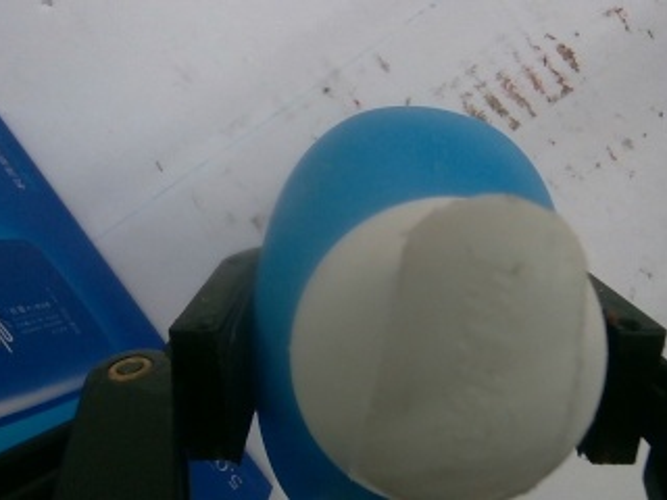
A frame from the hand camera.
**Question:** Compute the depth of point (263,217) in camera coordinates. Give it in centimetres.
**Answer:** 23.5 cm

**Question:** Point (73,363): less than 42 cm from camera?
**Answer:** yes

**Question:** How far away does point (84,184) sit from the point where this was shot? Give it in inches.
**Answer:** 9.4 in

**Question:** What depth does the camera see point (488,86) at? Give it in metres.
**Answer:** 0.229 m

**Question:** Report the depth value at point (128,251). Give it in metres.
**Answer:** 0.238 m

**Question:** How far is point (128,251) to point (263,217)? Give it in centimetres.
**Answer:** 7.3 cm

